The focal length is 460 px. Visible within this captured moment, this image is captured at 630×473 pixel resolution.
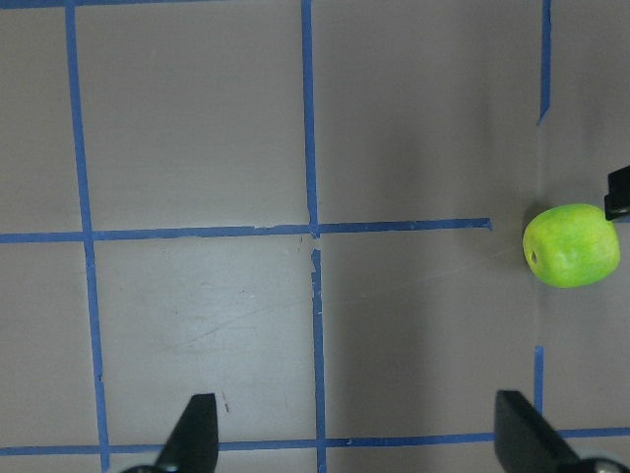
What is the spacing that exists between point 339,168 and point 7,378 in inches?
16.87

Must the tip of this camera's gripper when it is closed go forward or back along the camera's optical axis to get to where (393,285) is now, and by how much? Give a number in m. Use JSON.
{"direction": "forward", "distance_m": 0.326}

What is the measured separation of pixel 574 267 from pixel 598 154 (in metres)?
0.138

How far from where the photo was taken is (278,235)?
0.481m

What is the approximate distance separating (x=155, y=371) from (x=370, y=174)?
1.034 feet

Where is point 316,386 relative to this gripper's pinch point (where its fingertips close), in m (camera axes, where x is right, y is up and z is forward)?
(-0.015, -0.107, 0.338)

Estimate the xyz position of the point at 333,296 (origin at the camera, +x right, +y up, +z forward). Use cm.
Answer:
(1.5, -6.5, 48.8)

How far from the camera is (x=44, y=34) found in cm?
45.9

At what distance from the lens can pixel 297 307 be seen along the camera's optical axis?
489mm

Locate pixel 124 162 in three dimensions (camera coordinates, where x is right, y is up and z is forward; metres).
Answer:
(-0.202, 0.076, 0.473)

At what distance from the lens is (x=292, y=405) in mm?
500

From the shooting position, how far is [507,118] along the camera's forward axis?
1.537 feet

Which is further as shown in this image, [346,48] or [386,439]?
[386,439]

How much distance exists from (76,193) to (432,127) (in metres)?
0.377

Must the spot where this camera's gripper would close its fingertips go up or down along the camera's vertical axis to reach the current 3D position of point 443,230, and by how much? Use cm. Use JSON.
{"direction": "up", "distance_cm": 6.4}

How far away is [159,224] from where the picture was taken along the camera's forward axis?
1.573 feet

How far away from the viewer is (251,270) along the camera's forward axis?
485mm

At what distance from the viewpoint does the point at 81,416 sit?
0.501m

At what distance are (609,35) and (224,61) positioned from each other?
39.2cm

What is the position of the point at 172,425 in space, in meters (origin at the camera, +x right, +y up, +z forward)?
(-0.162, -0.209, 0.503)

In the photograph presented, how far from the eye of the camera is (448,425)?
0.503 m

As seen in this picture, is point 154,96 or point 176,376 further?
point 176,376

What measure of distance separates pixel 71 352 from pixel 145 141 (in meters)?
0.242

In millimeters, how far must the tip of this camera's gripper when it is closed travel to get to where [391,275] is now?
332

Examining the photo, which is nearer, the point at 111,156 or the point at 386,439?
the point at 111,156
